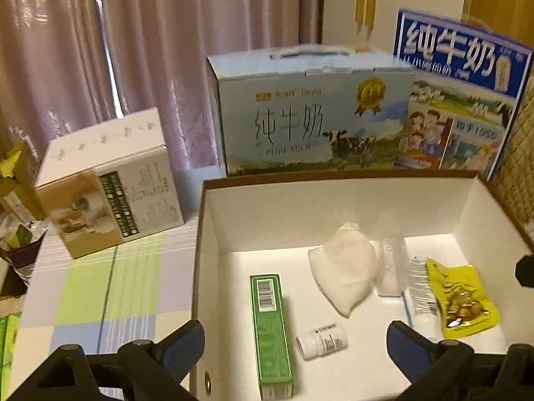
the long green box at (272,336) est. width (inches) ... 1.2
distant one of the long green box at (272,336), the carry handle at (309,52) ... carry handle
